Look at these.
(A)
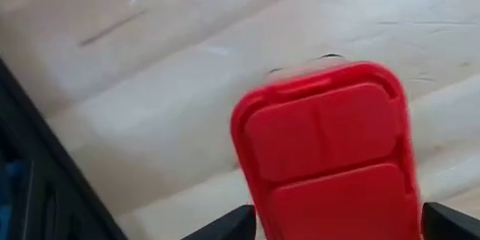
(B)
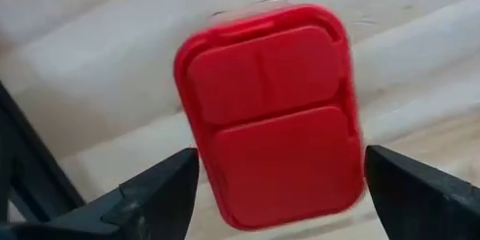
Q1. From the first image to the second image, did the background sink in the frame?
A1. no

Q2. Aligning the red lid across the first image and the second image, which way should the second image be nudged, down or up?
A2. down

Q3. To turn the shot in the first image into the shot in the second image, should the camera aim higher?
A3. no

